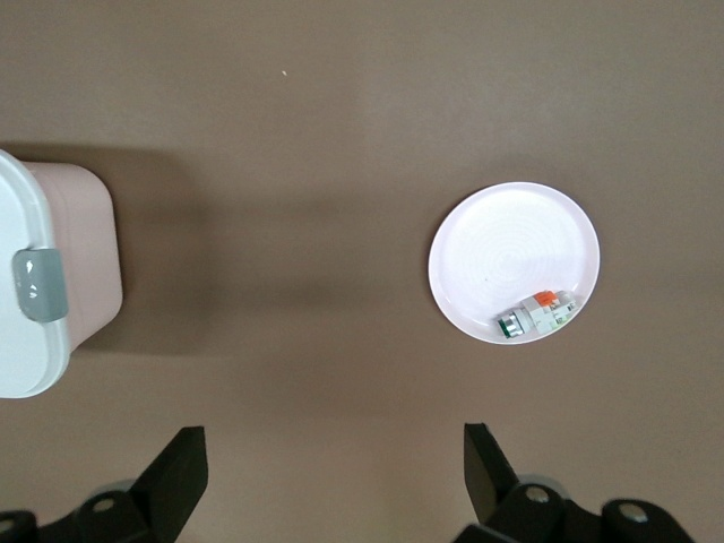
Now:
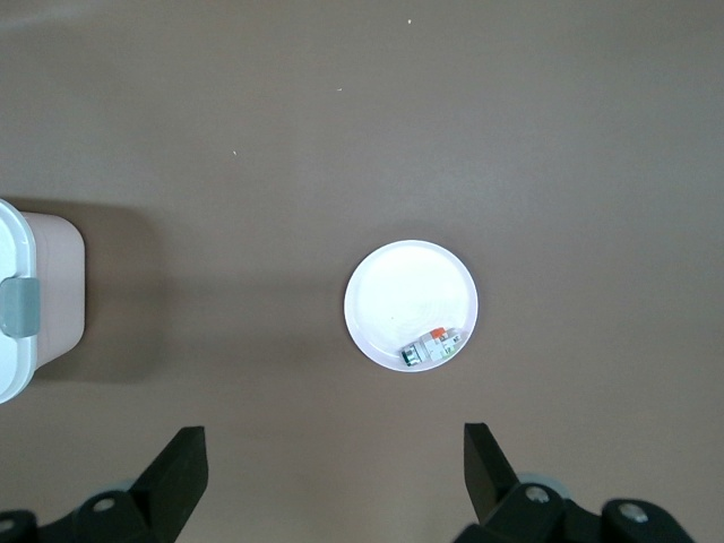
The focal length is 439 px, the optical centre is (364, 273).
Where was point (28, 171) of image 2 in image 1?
[35, 108]
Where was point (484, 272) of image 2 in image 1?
[608, 220]
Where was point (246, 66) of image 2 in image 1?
out of view
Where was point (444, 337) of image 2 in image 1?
[555, 305]
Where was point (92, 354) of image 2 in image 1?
[134, 324]
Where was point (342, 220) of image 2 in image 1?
[425, 156]
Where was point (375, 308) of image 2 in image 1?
[465, 267]
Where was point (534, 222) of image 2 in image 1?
[684, 152]
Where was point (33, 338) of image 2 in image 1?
[62, 321]
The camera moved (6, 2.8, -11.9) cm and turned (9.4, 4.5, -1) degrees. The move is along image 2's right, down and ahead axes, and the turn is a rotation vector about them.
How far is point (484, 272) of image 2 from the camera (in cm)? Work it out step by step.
In image 1: (608, 220)
Lens distortion: small
Without the rotation = (608, 220) rotated by (-9.4, -4.5, 1) degrees = (564, 297)
Disparity in x = 564 - 484 = 80 px
Pixels from centre = 564 - 364 = 200 px
Depth = (focal length * move right - pixels from centre * move ahead) / disparity = (439 * 6 - 200 * (-11.9)) / 80 = (2634 - (-2380)) / 80 = 5014 / 80 = 62.7 cm
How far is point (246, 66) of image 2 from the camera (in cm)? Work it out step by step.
In image 1: out of view, so can't triangulate
Depth ~ 58.8 cm
